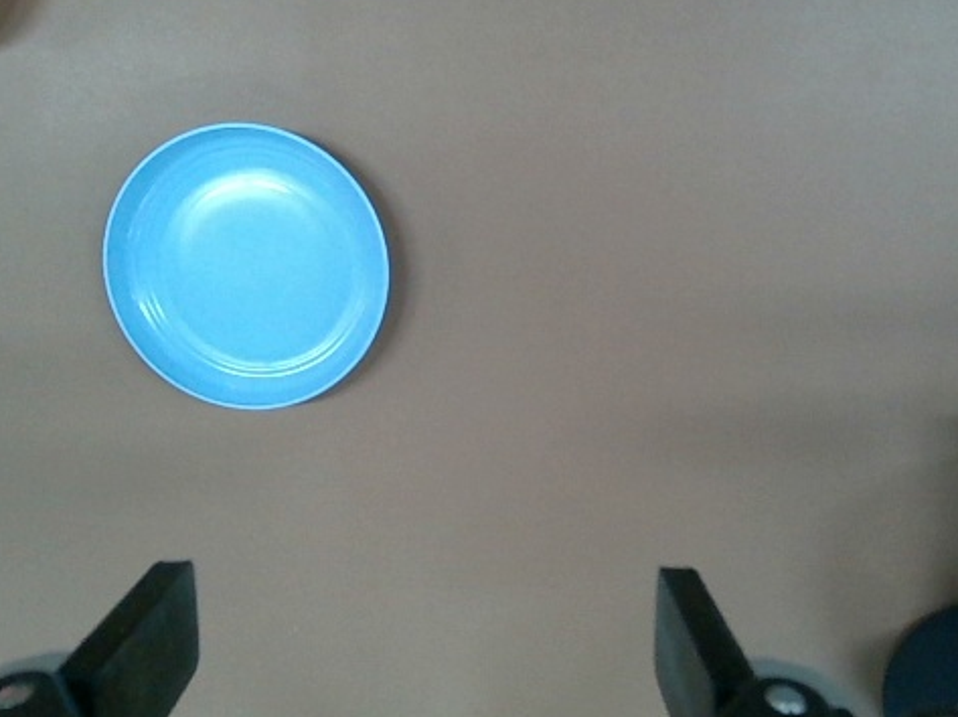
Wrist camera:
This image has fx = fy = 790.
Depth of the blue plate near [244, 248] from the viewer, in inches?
21.8 in.
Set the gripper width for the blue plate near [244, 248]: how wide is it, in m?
0.199 m.
